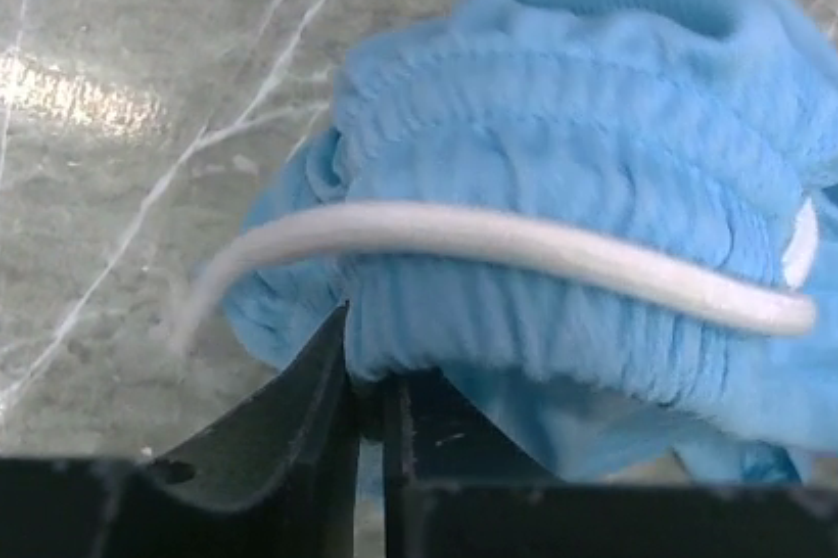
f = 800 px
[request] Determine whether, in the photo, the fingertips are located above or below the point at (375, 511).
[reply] Above
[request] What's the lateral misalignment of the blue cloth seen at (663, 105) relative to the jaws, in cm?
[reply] Right: 4.6 centimetres
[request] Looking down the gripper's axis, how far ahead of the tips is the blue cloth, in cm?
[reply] Roughly 1.5 centimetres
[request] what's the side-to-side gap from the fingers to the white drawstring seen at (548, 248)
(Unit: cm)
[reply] Right: 2.5 centimetres
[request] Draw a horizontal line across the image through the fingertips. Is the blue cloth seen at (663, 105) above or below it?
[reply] Above
